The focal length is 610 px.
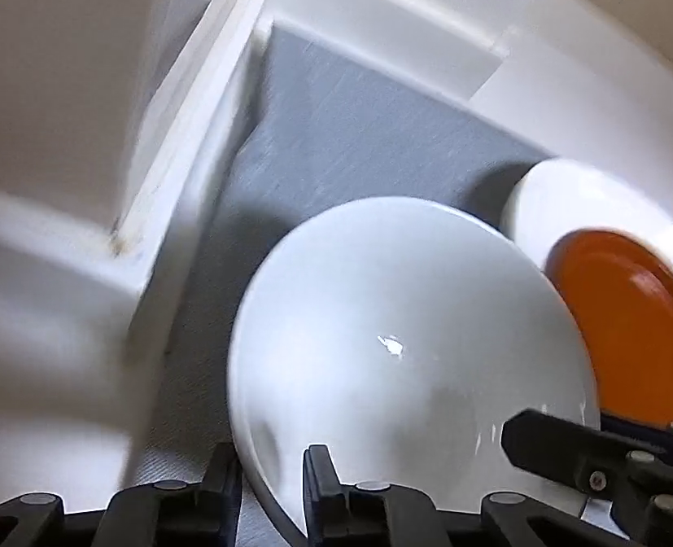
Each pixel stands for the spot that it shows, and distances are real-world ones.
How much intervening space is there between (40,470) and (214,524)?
0.122 meters

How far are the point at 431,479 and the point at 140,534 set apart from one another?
0.401 ft

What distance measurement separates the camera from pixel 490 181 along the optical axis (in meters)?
0.338

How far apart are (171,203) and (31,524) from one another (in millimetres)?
136

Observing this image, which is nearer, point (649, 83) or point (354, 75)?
point (354, 75)

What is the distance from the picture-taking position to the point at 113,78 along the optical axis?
124 mm

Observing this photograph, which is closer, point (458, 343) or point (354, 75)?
point (458, 343)

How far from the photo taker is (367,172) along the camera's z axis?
298 millimetres

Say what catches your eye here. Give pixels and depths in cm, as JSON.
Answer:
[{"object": "glossy white ceramic bowl", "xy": [403, 340], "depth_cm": 18.8}]

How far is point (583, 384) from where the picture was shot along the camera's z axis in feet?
0.571

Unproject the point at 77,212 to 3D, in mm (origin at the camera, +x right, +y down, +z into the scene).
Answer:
(-78, -19, 172)

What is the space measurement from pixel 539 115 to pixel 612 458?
0.323 metres

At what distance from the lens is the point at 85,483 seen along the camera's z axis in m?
0.187

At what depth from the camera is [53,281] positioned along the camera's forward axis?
184 millimetres

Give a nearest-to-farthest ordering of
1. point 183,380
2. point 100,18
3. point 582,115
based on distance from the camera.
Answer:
1. point 100,18
2. point 183,380
3. point 582,115

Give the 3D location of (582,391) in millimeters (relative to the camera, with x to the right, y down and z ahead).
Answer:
(76, 35, 174)

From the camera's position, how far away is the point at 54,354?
0.203 m

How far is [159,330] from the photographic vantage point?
0.223 metres
